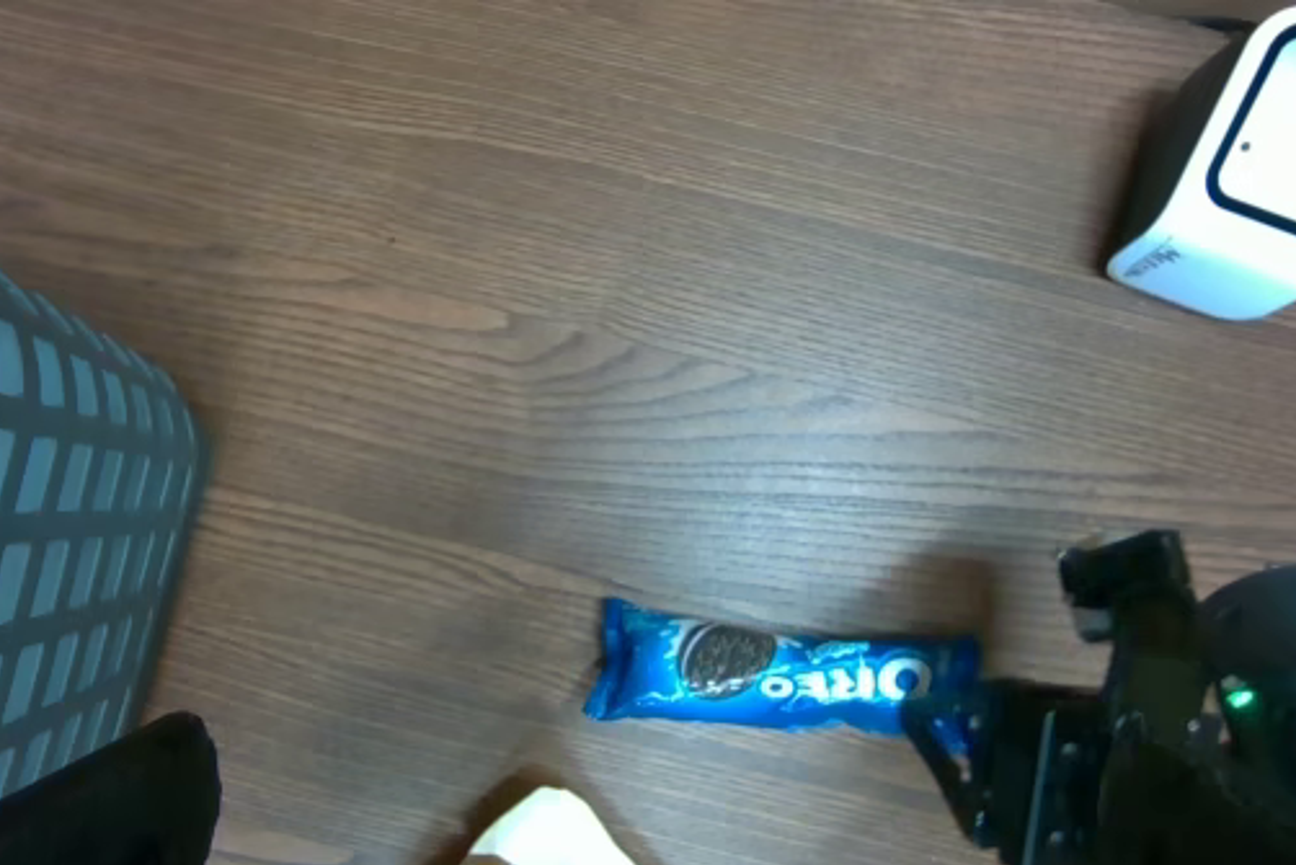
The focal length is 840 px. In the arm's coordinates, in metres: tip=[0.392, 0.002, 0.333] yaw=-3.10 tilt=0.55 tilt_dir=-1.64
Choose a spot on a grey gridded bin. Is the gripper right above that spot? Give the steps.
Grey gridded bin: pixel (9, 437)
Spot straight below the gripper: (596, 589)
Gap right in the image ≈ -0.172 m
Gap up in the image ≈ 0.052 m
Image right, in the arm's axes = (cos(yaw), sin(yaw)) = (cos(-3.10), sin(-3.10)) = (-0.999, -0.042)
Image up, in the arm's axes = (-sin(yaw), cos(yaw)) = (0.042, -0.999)
Move = gap right * image right + gap up * image up = -0.172 * (-0.999, -0.042) + 0.052 * (0.042, -0.999) = (0.174, -0.045) m
Target = tip + move = (0.392, 0.002) + (0.174, -0.045) = (0.566, -0.043) m
Length of the move = sqrt(0.174^2 + (-0.045)^2) = 0.180 m
Lined up (within 0.02 m)? 0.180 >= 0.02, so no
